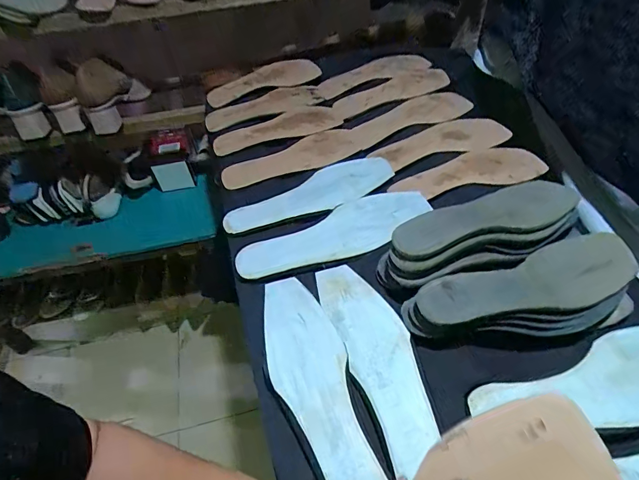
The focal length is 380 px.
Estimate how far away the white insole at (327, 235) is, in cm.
52.0
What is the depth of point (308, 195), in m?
0.572
